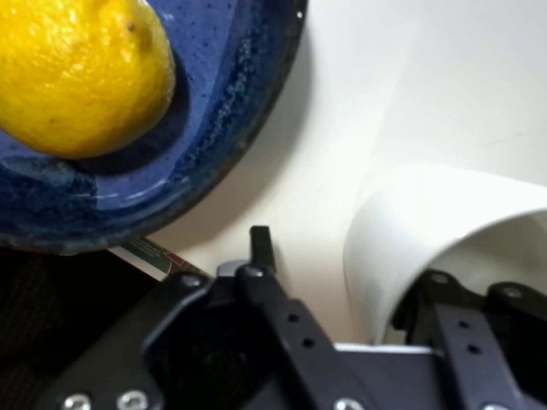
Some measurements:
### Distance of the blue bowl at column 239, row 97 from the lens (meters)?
approx. 0.168 metres

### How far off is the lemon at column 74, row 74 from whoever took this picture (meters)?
approx. 0.128 metres

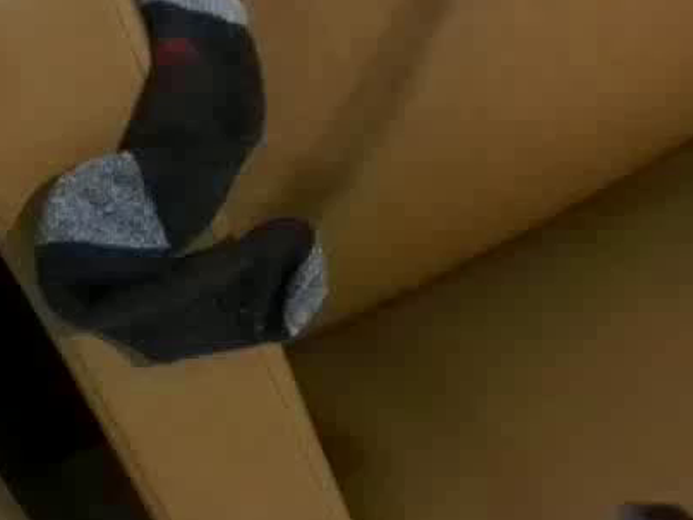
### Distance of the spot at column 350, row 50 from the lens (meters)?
approx. 0.822 metres

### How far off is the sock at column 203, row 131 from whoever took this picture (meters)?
approx. 0.579 metres

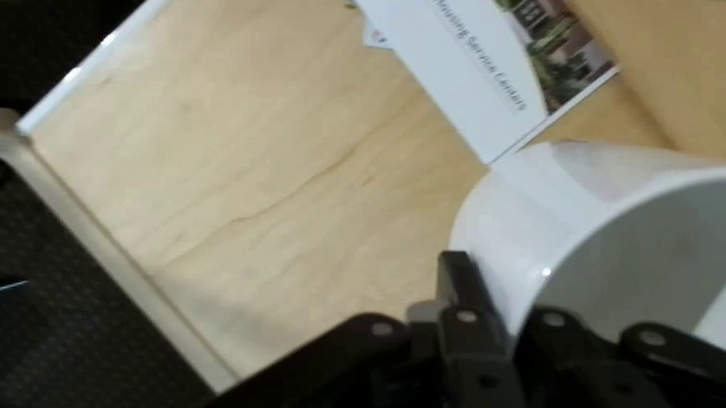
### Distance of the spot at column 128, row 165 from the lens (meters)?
approx. 0.409 metres

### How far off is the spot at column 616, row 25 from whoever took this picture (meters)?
approx. 0.346 metres

